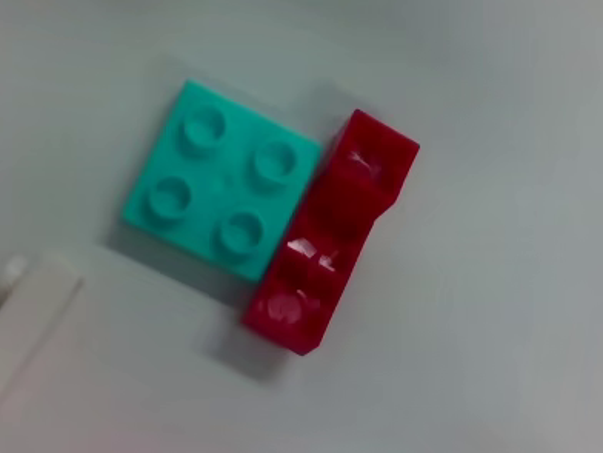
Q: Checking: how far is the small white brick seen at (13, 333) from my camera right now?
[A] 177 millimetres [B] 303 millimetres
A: [A]
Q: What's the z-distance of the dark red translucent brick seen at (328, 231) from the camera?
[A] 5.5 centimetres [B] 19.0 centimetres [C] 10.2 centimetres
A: [B]
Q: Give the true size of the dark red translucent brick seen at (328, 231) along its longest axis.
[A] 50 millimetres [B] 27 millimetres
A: [A]
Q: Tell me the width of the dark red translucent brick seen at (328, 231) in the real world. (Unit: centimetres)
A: 1.5 centimetres
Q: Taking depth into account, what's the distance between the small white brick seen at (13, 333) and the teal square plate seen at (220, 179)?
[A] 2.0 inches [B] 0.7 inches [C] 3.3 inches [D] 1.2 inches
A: [A]
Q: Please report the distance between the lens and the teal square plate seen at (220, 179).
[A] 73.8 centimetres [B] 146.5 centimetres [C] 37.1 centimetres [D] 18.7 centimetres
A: [D]
